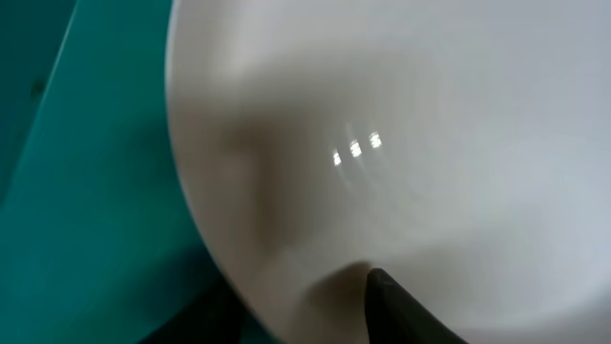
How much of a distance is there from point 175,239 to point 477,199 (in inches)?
3.99

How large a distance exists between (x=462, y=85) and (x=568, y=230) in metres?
0.07

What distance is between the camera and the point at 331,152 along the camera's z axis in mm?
100

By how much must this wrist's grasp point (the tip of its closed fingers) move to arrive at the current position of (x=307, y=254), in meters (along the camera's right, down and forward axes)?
(0.001, -0.007, 0.005)

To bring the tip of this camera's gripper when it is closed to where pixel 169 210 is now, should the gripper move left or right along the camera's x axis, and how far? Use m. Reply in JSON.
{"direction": "left", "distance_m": 0.042}

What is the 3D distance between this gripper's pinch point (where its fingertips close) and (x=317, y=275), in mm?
7

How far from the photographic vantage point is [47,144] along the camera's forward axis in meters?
0.09

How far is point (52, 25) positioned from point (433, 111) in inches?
4.78

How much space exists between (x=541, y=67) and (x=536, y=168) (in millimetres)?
35

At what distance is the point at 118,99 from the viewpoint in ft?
0.31

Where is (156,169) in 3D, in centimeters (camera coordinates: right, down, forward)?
(-4.7, -0.1, 9.7)

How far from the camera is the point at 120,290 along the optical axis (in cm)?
9.6

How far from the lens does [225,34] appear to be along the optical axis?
0.09m

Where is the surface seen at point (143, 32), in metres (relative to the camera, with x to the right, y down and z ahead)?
(-0.051, -0.044, 0.096)

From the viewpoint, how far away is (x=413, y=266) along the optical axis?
0.10m

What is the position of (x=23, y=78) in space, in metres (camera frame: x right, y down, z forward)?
(-0.084, -0.028, 0.091)

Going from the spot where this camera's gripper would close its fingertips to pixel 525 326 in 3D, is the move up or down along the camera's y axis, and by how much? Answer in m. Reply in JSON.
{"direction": "down", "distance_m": 0.021}

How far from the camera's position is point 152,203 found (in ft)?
0.32

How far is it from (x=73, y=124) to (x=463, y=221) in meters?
0.13

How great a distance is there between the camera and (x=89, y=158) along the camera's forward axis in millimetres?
95

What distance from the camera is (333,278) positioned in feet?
0.33

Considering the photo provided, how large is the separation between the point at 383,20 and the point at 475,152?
5.4 centimetres
